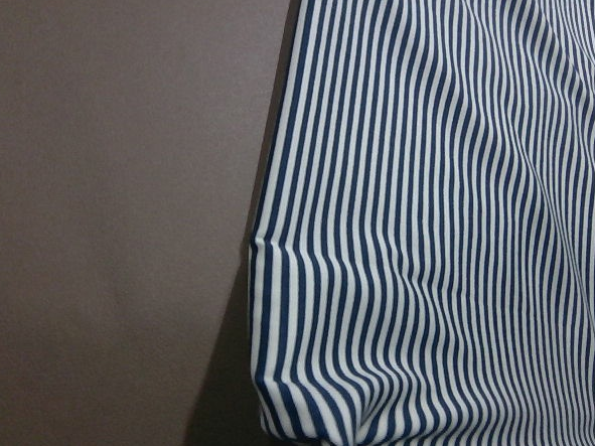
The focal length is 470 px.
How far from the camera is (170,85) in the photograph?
0.18 m

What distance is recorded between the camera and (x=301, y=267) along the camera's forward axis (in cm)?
17.9

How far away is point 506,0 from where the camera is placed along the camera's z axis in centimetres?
29.3

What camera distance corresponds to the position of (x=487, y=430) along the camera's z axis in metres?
0.21

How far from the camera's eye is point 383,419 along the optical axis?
0.588 ft

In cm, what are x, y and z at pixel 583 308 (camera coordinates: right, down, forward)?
(16.8, 5.0, 27.1)

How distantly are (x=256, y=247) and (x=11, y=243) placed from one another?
0.08m

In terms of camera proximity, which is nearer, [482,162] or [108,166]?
[108,166]

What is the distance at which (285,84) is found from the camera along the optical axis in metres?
0.20

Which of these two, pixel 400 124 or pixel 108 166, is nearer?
pixel 108 166

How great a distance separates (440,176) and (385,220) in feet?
0.15

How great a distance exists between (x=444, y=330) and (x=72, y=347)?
0.15 metres

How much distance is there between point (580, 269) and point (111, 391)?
26.2cm

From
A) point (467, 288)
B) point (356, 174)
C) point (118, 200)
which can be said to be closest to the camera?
point (118, 200)

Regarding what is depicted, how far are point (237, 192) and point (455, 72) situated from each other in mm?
140

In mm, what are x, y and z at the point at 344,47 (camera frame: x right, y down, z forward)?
(22, -80, 213)

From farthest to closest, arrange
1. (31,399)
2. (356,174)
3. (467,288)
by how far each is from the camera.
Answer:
1. (467,288)
2. (356,174)
3. (31,399)

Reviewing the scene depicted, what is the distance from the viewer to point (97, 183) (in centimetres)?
15.8

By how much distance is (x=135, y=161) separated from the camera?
166 mm

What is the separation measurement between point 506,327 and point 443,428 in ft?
0.24

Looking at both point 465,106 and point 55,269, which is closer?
point 55,269

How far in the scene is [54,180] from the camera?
0.500ft

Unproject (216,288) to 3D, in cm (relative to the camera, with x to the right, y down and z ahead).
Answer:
(-2.9, 2.4, 17.1)
